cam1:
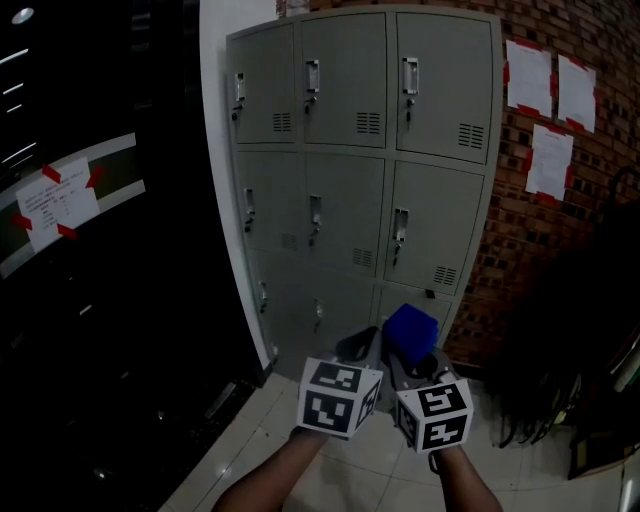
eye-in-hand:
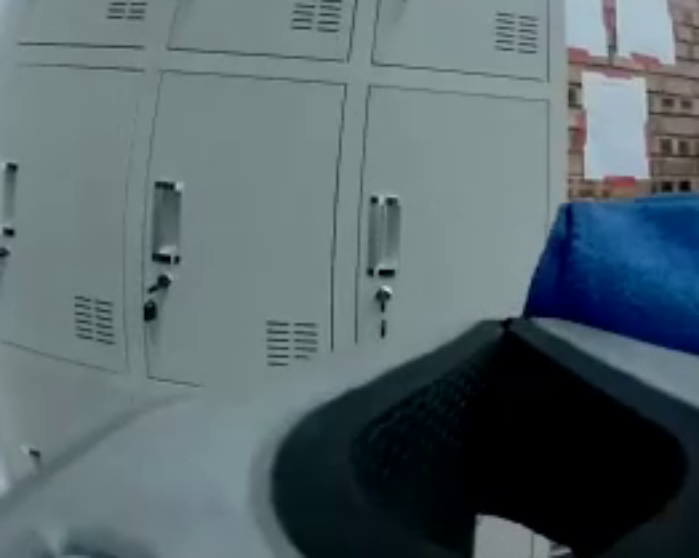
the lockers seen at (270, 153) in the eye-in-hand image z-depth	54.0 centimetres
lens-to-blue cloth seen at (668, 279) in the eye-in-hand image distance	8.4 centimetres
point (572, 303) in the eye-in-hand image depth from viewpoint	9.6 centimetres
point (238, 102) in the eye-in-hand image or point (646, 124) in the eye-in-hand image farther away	point (646, 124) in the eye-in-hand image
